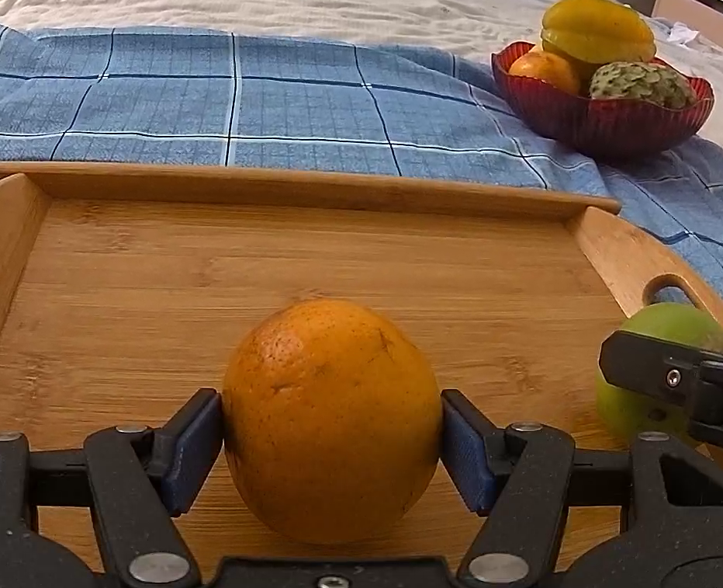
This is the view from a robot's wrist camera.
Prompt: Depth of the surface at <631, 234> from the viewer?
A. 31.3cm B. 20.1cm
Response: A

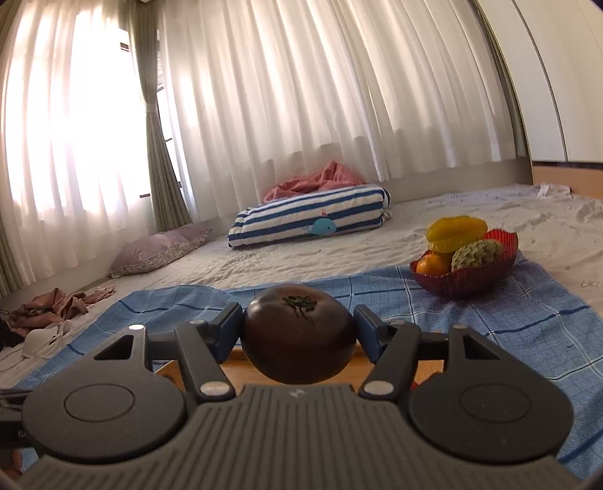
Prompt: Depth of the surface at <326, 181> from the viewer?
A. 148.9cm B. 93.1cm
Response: A

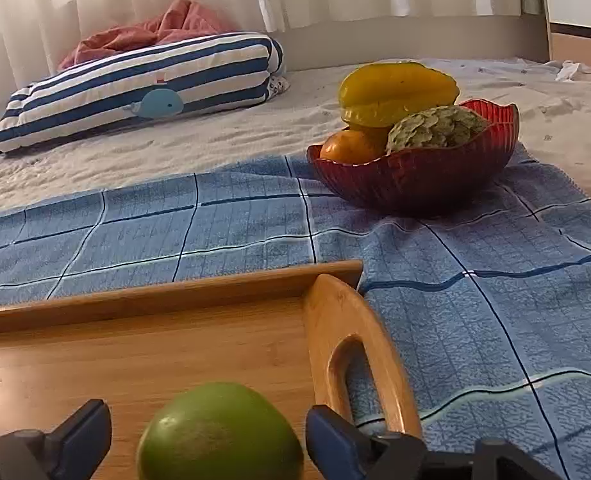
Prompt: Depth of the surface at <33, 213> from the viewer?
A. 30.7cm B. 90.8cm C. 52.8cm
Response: C

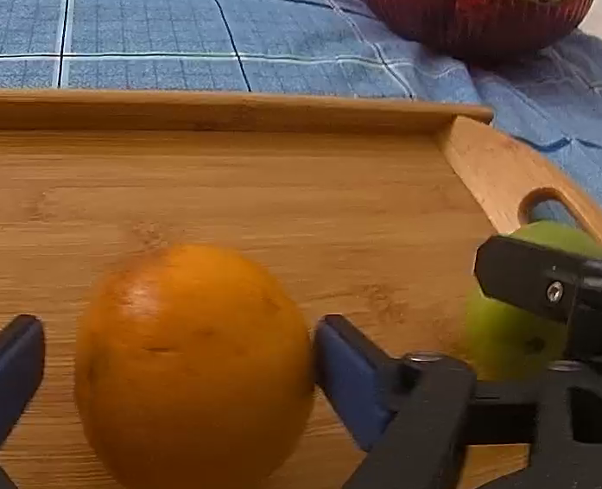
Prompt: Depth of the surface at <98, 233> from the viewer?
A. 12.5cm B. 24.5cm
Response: B

